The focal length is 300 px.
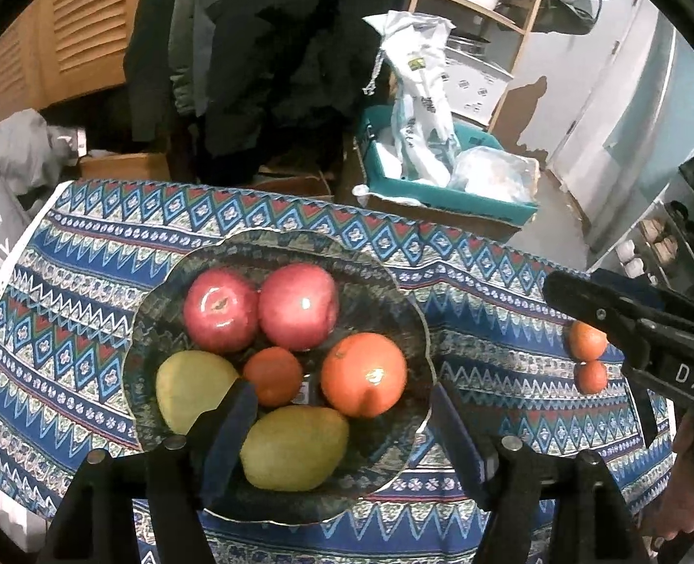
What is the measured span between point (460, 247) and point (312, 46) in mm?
444

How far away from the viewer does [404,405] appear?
0.701 feet

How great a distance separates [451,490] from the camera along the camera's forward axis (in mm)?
186

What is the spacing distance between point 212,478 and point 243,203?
310 millimetres

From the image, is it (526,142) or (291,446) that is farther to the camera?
(526,142)

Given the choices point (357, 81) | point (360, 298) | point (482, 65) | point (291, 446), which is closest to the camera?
point (291, 446)

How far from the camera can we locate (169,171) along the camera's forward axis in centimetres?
63.4

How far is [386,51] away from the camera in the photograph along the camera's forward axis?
356 mm

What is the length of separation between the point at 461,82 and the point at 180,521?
0.814 m

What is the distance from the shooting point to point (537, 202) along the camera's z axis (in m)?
0.513

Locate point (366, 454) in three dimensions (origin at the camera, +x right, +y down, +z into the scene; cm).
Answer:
(1.5, 13.0, 19.9)

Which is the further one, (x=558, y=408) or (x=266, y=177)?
(x=266, y=177)

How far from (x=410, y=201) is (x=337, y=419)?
1.254 feet

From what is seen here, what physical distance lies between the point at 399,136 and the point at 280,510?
559 mm

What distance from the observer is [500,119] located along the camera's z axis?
137.2 cm

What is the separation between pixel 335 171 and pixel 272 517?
72.1 cm

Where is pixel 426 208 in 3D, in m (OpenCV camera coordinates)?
(0.136, -0.127, 0.491)

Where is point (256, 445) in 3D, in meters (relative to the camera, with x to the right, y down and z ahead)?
(-0.058, 0.104, 0.166)

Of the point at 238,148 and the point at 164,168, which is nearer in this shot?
the point at 238,148

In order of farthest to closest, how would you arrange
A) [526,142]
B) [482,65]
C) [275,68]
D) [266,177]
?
[526,142] → [266,177] → [482,65] → [275,68]

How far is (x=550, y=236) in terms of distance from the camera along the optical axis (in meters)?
1.157

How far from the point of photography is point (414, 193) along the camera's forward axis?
47.0 cm

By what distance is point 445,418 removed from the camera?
0.093 meters
